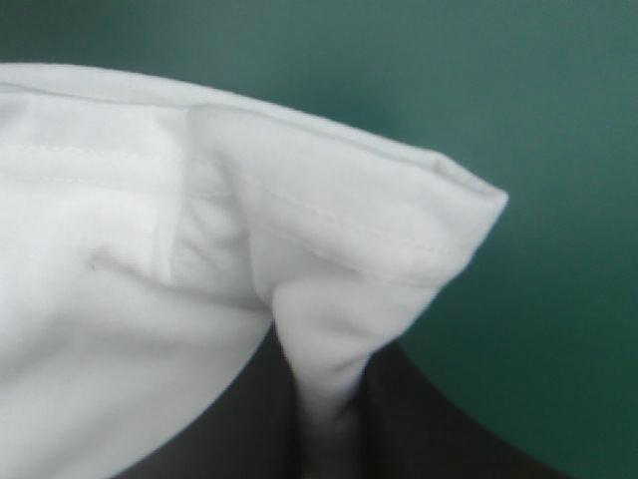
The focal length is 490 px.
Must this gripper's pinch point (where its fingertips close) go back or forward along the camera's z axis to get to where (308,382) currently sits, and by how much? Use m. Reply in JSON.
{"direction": "back", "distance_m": 0.026}

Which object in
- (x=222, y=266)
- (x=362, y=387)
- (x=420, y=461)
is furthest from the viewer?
(x=222, y=266)

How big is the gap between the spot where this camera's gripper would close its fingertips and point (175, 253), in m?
0.047

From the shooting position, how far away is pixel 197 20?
142mm

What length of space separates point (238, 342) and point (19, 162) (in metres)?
0.078

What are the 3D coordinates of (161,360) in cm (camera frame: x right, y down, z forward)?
(-4.3, 4.0, 13.6)

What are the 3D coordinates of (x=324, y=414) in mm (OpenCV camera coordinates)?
(1, 39, 97)

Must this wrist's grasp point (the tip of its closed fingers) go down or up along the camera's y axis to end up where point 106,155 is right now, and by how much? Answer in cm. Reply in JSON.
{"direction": "up", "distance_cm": 4.9}

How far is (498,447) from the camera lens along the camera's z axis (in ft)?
0.216

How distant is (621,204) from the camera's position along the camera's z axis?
0.492 feet

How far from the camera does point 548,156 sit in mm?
149

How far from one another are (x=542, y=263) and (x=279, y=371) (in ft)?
0.332

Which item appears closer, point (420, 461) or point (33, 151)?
point (420, 461)

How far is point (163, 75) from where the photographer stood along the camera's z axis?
147 mm

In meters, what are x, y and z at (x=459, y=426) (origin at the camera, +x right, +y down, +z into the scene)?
(0.020, 0.030, 0.071)

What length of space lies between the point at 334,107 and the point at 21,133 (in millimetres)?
87

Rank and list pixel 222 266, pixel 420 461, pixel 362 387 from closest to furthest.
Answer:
pixel 420 461 < pixel 362 387 < pixel 222 266

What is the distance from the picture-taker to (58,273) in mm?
138

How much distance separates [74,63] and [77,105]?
0.022m

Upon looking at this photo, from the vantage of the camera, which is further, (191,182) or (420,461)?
(191,182)

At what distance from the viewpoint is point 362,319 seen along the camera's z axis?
0.327ft

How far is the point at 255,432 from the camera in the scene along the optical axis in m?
0.071

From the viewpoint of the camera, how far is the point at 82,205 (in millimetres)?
138

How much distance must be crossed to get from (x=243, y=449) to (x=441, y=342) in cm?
10.6

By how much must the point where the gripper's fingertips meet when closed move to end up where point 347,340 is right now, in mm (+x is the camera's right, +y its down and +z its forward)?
(4, -8, -26)

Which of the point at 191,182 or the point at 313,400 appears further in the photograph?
the point at 191,182

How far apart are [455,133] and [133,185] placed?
0.094 metres
